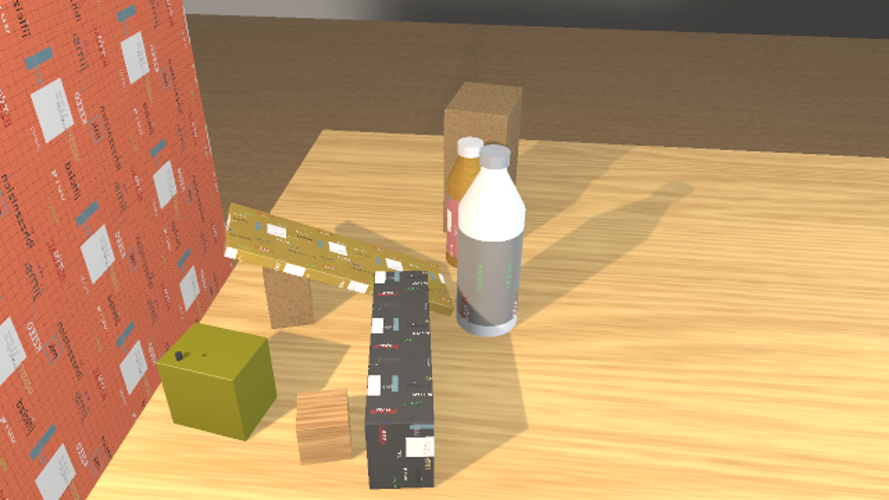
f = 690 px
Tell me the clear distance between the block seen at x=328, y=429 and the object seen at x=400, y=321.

1.7 centimeters

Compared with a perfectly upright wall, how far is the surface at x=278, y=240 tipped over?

64°

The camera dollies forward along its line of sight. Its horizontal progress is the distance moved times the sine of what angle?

57°

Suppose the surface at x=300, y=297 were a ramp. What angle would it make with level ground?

90°

